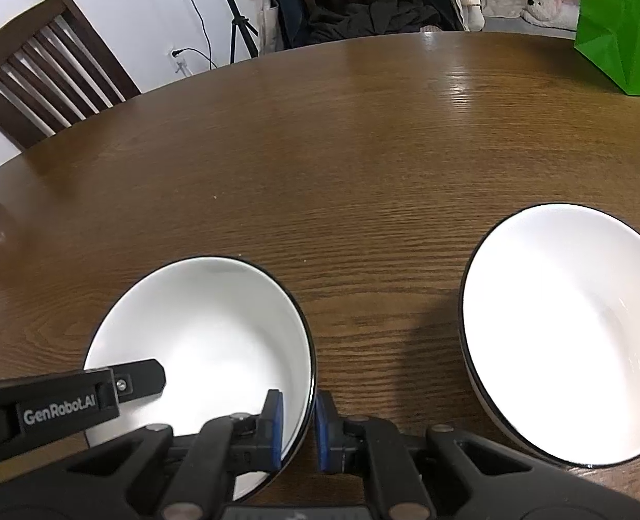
pixel 584,301 depth (m): 0.168
camera range to pixel 393,202 (m): 0.255
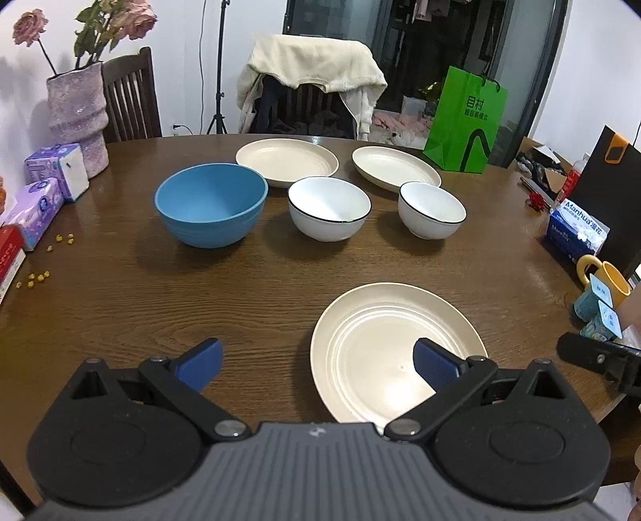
pixel 562,169 depth (m): 2.060
camera range to pixel 451,86 (m): 0.607
